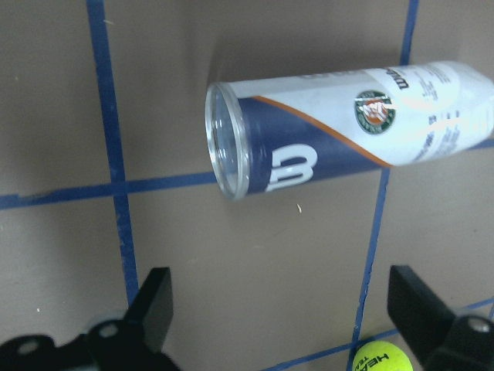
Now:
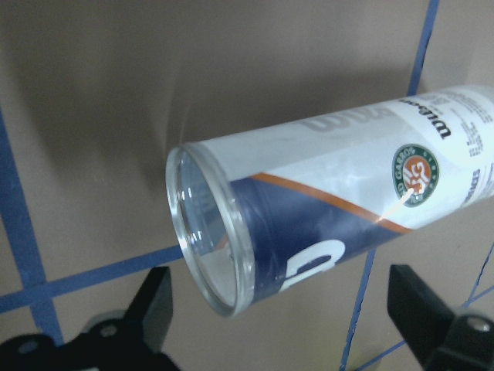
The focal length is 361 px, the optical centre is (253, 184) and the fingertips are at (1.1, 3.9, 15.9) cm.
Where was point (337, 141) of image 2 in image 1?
[315, 84]
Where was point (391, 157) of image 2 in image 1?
[354, 96]
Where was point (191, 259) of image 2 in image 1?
[216, 168]
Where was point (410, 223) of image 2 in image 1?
[373, 150]
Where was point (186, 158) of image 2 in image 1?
[219, 95]
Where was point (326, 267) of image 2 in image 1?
[306, 172]
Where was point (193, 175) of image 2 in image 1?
[223, 109]
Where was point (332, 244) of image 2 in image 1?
[306, 149]
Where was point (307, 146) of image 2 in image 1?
[293, 85]
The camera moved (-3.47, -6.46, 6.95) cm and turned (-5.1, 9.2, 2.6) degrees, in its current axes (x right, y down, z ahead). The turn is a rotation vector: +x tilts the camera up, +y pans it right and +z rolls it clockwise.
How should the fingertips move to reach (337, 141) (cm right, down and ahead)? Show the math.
Same point in image 1: (315, 84)
Lens distortion: small
Corrected for the turn = (315, 84) rotated by (5.1, -9.2, -2.6) degrees = (252, 49)
Disparity in y = 49 − 141 = -92 px
Pixels from centre = 49 − 184 = -135 px
Depth = (focal length × move down − pixels from centre × move ahead) ÷ disparity = (361 × (-6.46) − (-135) × 6.95) ÷ (-92) = (-2332.06 − (-938.25)) ÷ (-92) = -1393.81 ÷ (-92) = 15.2 cm
Right of the camera = (x − centre x) × depth ÷ focal length = (337 − 253) × 15.2 ÷ 361 = 3.5 cm
Down from the camera = (y − centre y) × depth ÷ focal length = (141 − 184) × 15.2 ÷ 361 = -1.8 cm
From the fingertips = (right, down, depth) − fingertips = (3.5, -1.8, 15.2) − (1.1, 3.9, 15.9) = (2.4, -5.7, -0.7) cm
Would the fingertips close on that exact spot? no
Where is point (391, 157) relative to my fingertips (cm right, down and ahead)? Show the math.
Same point in image 1: (354, 96)
Lens distortion: small
Corrected for the turn = (354, 96) rotated by (5.1, -9.2, -2.6) degrees = (291, 61)
Disparity in x = 291 − 391 = -100 px
Pixels from centre = 291 − 253 = 38 px
Depth = (focal length × move right − pixels from centre × move ahead) ÷ disparity = (361 × (-3.47) − 38 × 6.95) ÷ (-100) = (-1252.67 − 264.1) ÷ (-100) = -1516.77 ÷ (-100) = 15.2 cm
Right of the camera = (x − centre x) × depth ÷ focal length = (391 − 253) × 15.2 ÷ 361 = 5.8 cm
Down from the camera = (y − centre y) × depth ÷ focal length = (157 − 184) × 15.2 ÷ 361 = -1.1 cm
From the fingertips = (right, down, depth) − fingertips = (5.8, -1.1, 15.2) − (1.1, 3.9, 15.9) = (4.7, -5.0, -0.7) cm
Would the fingertips close on that exact spot? no
